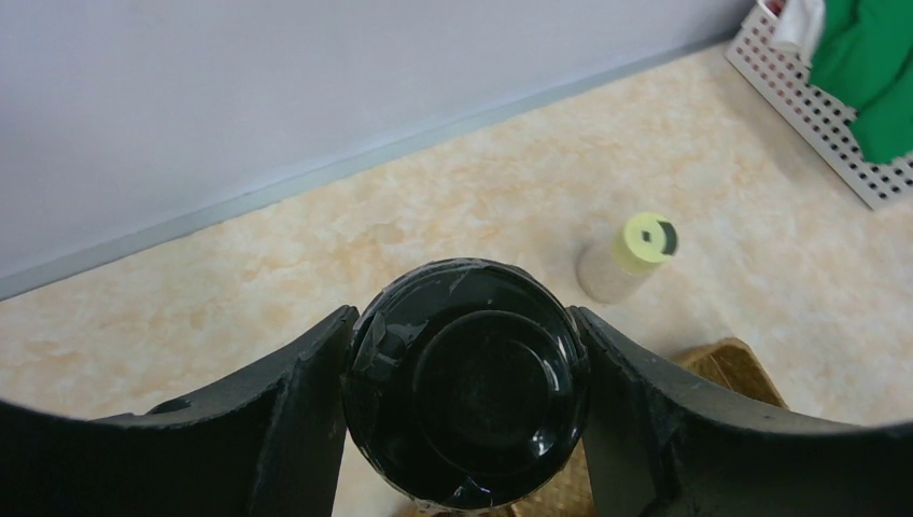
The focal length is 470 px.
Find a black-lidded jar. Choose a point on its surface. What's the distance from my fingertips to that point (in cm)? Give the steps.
Where the fingertips would meet: at (464, 319), depth ≈ 14.9 cm
Black-lidded jar: at (467, 376), depth ≈ 10.2 cm
Forward = object depth − fingertip depth = 10.2 − 14.9 = -4.7 cm
Right of the fingertips ≈ 0.1 cm
Down from the fingertips ≈ 0.6 cm
Total distance = √(forward² + right² + down²) = √((-4.7)² + 0.1² + 0.6²) = 4.7 cm
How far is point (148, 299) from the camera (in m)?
0.447
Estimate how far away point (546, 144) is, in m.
0.542
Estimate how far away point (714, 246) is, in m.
0.516
